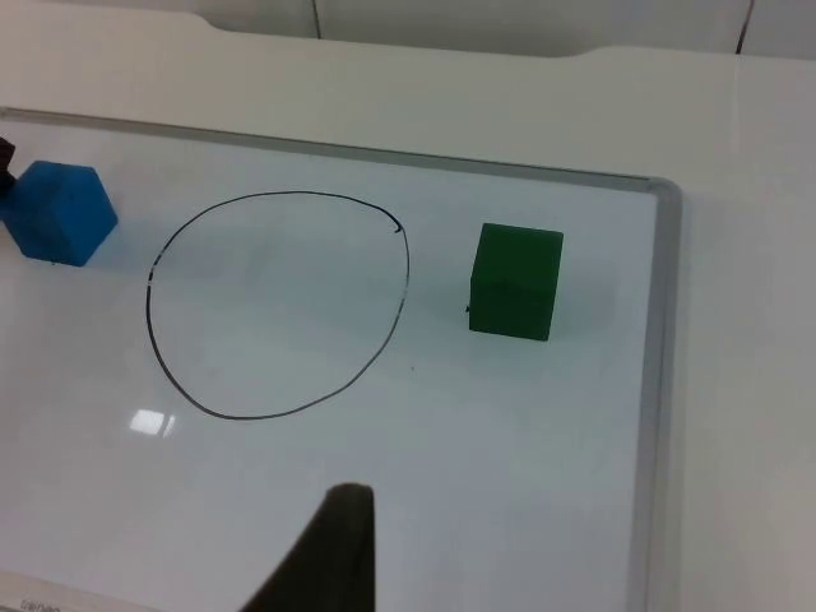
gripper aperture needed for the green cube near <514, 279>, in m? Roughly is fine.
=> 0.05
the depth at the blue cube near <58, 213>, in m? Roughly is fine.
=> 0.51
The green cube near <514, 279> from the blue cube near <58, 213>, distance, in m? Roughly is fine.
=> 0.30
